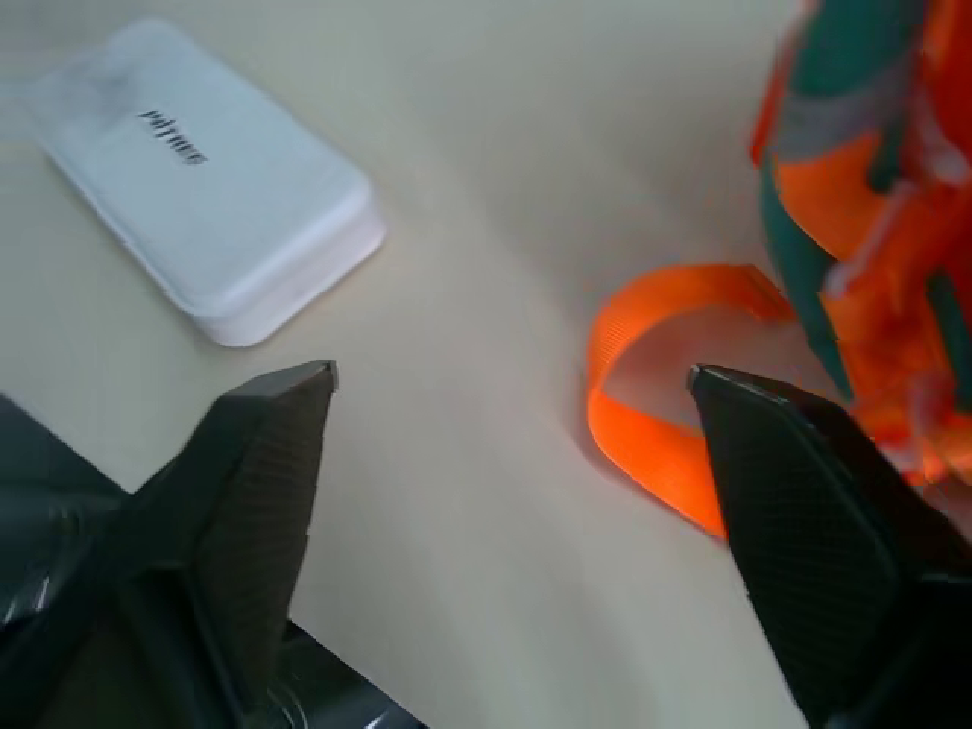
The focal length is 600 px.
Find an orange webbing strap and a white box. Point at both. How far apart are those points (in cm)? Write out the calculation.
Orange webbing strap: pixel (662, 454), depth ≈ 17.2 cm
White box: pixel (245, 216), depth ≈ 20.3 cm
Offset in the image plane ≈ 15.3 cm
Depth offset = 20.3 - 17.2 = 3.1 cm
Straight-line distance = sqrt(offset in the image plane^2 + depth offset^2) = sqrt(15.3^2 + 3.1^2) = 15.6 cm
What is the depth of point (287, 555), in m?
0.08
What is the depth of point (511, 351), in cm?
20.2
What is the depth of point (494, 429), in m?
0.19
